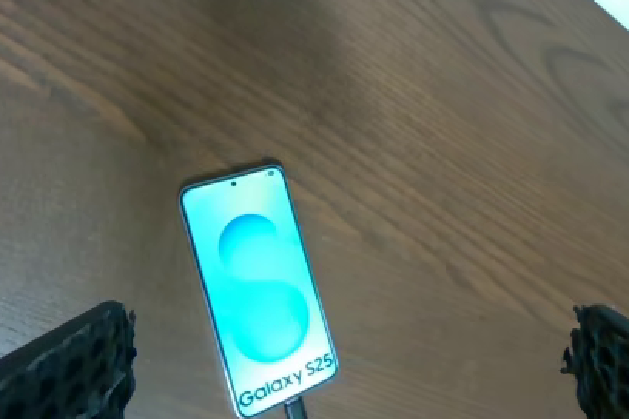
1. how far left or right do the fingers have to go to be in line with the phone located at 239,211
Left by 70 millimeters
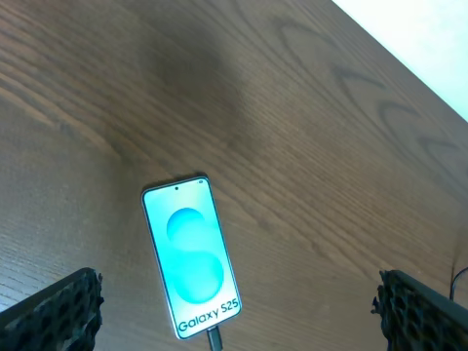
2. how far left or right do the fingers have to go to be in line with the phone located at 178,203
Left by 58 millimeters
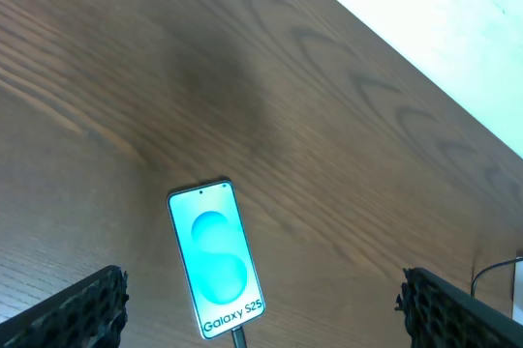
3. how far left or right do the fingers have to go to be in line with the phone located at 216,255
Left by 47 millimeters
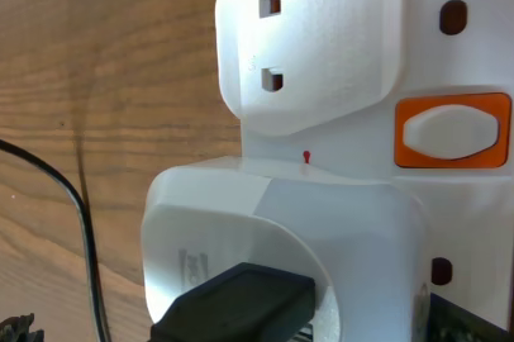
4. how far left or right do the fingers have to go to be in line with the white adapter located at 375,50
Right by 38 millimeters
